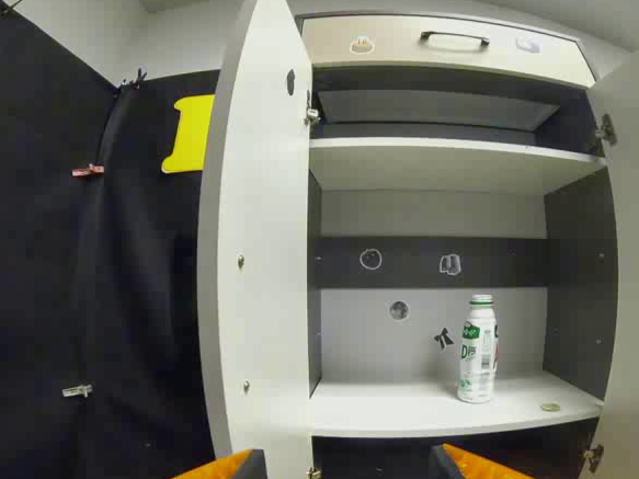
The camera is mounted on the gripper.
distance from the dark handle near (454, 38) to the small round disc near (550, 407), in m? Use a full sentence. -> The distance separating the dark handle near (454, 38) and the small round disc near (550, 407) is roughly 0.703 meters.
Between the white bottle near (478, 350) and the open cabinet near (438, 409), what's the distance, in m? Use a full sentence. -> The actual distance between the white bottle near (478, 350) and the open cabinet near (438, 409) is close to 0.128 meters.
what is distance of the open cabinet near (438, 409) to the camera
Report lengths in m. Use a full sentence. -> From the lens, the open cabinet near (438, 409) is about 0.475 meters away.
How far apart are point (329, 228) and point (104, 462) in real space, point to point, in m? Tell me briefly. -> From point (329, 228) to point (104, 462) it is 1.019 meters.
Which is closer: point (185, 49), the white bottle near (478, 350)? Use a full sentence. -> Between the white bottle near (478, 350) and point (185, 49), the nearer to the camera turns out to be the white bottle near (478, 350).
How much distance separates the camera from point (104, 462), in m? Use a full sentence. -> Relative to the camera, point (104, 462) sits at a depth of 0.699 meters.
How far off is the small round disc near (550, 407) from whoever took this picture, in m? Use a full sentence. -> In this image, the depth of the small round disc near (550, 407) is roughly 0.410 meters.
